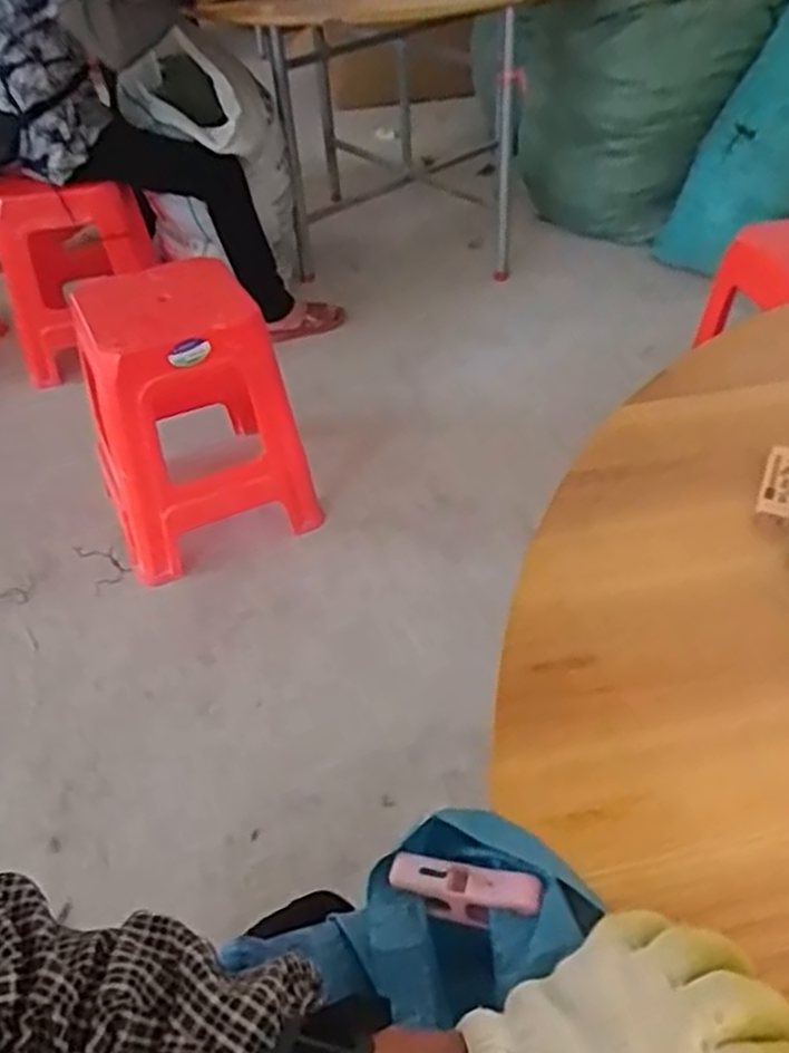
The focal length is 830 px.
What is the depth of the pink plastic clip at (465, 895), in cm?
39.3
